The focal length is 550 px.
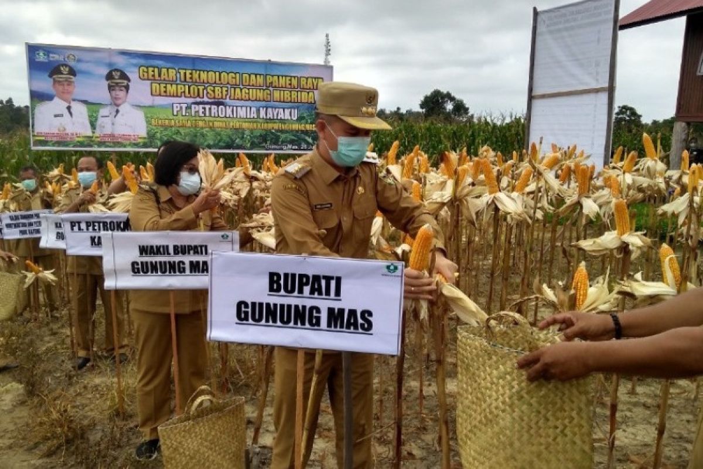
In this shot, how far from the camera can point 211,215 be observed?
4098 mm

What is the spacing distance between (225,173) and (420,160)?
9.32ft

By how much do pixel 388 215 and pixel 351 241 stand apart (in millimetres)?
347

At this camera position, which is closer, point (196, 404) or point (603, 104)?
point (196, 404)

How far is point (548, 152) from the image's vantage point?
34.3ft

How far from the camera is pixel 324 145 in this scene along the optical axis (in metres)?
2.80

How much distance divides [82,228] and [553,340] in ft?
12.1

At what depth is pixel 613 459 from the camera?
300cm

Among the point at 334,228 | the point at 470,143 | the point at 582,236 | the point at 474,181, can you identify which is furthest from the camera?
the point at 470,143

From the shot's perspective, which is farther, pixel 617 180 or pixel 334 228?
pixel 617 180

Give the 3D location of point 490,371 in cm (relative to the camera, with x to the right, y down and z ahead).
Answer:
(50, 49, 196)

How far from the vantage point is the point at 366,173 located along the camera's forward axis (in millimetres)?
3002

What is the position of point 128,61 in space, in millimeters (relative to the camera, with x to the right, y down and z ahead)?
(-4381, -3382, 10734)

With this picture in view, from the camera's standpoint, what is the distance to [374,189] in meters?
3.04

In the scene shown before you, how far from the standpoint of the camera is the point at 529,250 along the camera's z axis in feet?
16.8

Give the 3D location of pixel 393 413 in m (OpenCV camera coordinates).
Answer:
(0.34, 1.46, 4.47)

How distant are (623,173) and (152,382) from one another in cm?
516

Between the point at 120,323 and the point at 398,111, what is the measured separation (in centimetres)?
3000

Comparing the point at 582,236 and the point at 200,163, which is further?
the point at 582,236

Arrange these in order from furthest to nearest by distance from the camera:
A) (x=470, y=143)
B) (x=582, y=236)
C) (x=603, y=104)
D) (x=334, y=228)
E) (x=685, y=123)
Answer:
(x=470, y=143) > (x=685, y=123) > (x=603, y=104) > (x=582, y=236) > (x=334, y=228)

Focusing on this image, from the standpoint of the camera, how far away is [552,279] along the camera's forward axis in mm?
6977

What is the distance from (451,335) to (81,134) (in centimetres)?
812

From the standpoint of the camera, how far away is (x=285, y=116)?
1205cm
